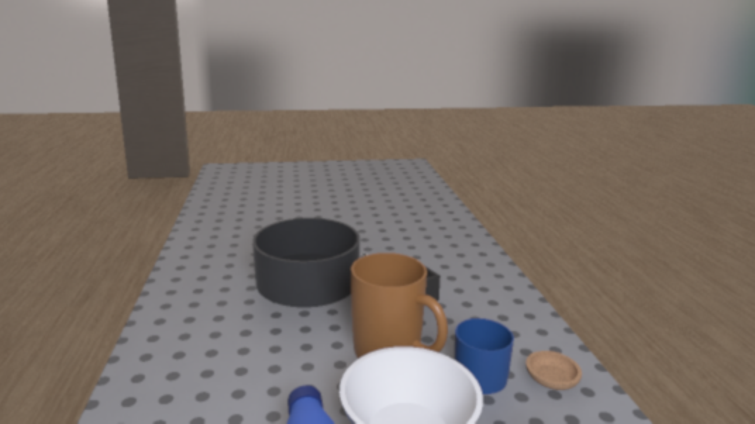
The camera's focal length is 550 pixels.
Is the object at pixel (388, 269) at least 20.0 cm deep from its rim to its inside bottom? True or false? False.
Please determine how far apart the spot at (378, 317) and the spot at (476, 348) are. About 9.7 cm.
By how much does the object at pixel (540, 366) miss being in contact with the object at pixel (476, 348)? About 1.8 cm.
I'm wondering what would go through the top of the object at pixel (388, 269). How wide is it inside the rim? About 7.2 cm.
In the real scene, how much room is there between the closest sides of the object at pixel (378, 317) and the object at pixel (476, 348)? About 0.9 cm.
